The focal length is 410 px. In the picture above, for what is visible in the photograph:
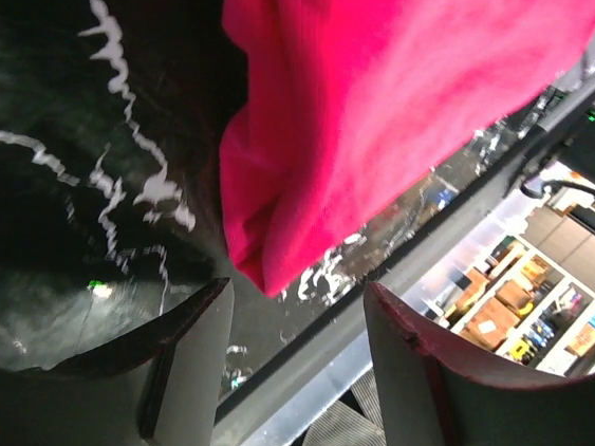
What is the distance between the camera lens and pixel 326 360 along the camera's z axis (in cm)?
40.0

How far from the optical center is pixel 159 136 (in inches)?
3.55

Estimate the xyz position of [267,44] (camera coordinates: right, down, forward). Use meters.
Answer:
(-0.005, -0.030, 0.071)

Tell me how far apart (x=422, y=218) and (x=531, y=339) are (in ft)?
12.675

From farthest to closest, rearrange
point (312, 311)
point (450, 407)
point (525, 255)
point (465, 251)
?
point (525, 255) > point (465, 251) > point (312, 311) > point (450, 407)

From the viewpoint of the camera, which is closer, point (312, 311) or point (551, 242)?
point (312, 311)

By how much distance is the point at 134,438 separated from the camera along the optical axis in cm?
6.5

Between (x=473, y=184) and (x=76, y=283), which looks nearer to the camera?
(x=76, y=283)

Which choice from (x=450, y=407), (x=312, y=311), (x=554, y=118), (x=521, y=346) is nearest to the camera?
(x=450, y=407)

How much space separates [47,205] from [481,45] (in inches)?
4.81

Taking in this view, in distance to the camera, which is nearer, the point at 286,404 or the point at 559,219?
the point at 286,404

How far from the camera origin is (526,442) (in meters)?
0.047

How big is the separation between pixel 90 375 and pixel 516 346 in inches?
159.91

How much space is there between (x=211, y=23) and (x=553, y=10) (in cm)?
11.6

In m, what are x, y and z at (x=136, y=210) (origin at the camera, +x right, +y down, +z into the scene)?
(-0.039, -0.003, 0.100)

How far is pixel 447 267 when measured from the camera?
589 mm

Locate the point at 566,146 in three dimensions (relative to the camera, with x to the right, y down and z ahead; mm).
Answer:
(293, -83, 443)

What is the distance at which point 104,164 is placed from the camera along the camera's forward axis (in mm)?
85

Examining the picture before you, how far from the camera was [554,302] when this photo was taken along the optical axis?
3580 millimetres

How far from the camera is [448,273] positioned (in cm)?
64.5

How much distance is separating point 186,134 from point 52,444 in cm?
6.6

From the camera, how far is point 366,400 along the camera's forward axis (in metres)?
1.020

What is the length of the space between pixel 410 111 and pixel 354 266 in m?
0.156
